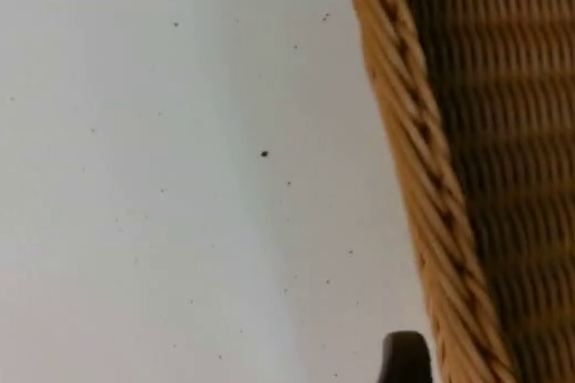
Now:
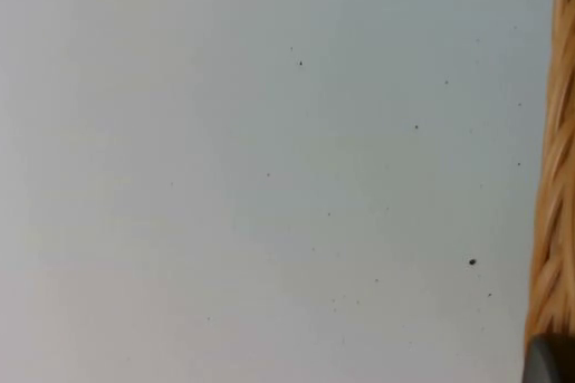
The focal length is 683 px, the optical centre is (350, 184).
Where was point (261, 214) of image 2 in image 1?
[13, 141]
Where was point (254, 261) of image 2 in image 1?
[13, 193]
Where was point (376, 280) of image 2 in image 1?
[163, 187]
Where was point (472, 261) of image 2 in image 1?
[267, 150]
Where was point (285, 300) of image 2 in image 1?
[59, 227]
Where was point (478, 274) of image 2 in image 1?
[274, 161]
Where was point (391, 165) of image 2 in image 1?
[157, 65]
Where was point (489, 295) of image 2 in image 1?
[289, 180]
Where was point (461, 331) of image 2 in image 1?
[265, 221]
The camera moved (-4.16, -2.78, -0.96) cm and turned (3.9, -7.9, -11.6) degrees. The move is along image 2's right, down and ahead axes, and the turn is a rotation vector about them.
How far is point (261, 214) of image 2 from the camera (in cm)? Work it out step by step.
Match in image 1: (13, 141)
Lens distortion: small
Without the rotation = (13, 141) rotated by (-3.9, 7.9, 11.6) degrees = (134, 135)
Shift in x = 134 - 261 = -127 px
Pixels from centre = 134 - 350 = -216 px
Depth = (focal length * move right - pixels from centre * move ahead) / shift = (683 * (-4.16) - (-216) * (-0.96)) / (-127) = (-2841.28 - 207.36) / (-127) = -3048.64 / (-127) = 24.0 cm
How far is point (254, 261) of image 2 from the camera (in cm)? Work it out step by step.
Match in image 1: (13, 193)
Lens distortion: small
Without the rotation = (13, 193) rotated by (-3.9, 7.9, 11.6) degrees = (123, 182)
Shift in x = 123 - 254 = -131 px
Pixels from centre = 123 - 350 = -227 px
Depth = (focal length * move right - pixels from centre * move ahead) / shift = (683 * (-4.16) - (-227) * (-0.96)) / (-131) = (-2841.28 - 217.92) / (-131) = -3059.2 / (-131) = 23.4 cm
